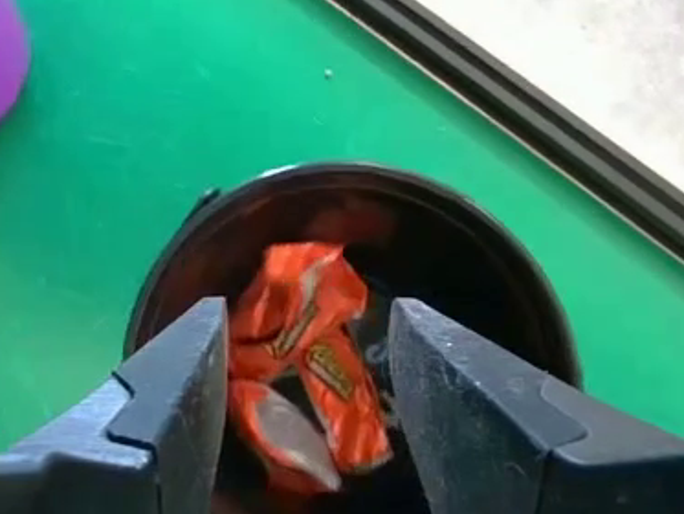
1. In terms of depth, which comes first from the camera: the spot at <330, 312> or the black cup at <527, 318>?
The black cup at <527, 318>.
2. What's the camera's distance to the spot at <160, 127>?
12.9 in.
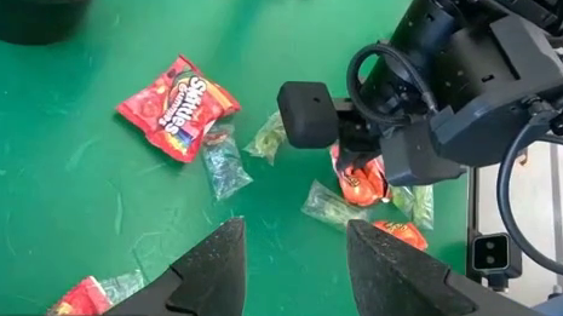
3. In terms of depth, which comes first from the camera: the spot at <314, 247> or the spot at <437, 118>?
The spot at <437, 118>.
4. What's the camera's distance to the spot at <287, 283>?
14.1 in.
